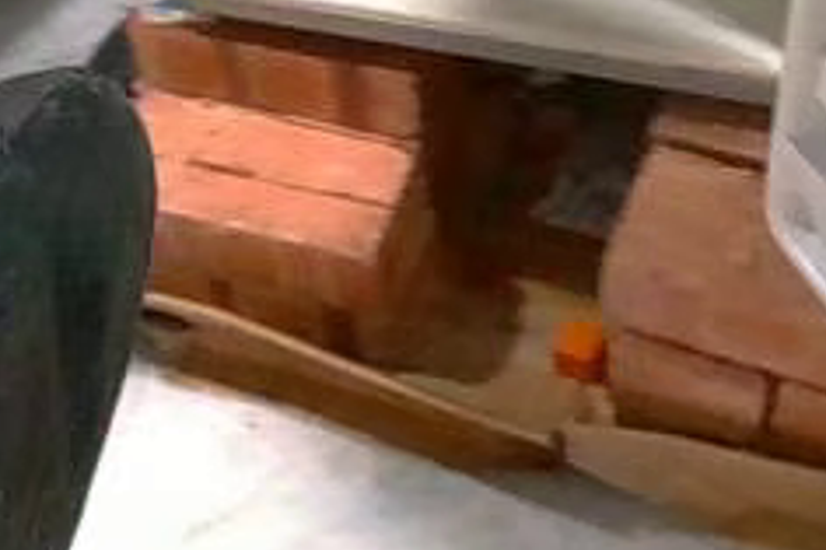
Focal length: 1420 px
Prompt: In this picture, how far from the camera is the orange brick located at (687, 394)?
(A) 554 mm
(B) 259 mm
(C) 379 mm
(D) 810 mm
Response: (D)

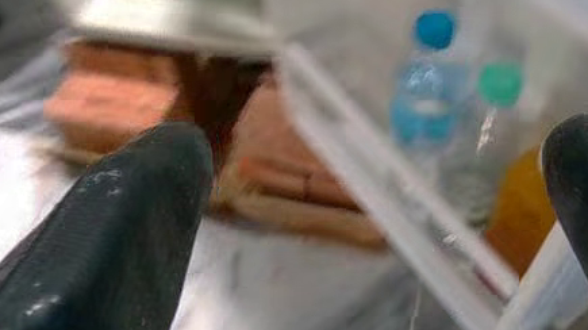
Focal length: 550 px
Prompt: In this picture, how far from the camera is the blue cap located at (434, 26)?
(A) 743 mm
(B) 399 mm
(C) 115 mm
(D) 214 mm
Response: (B)

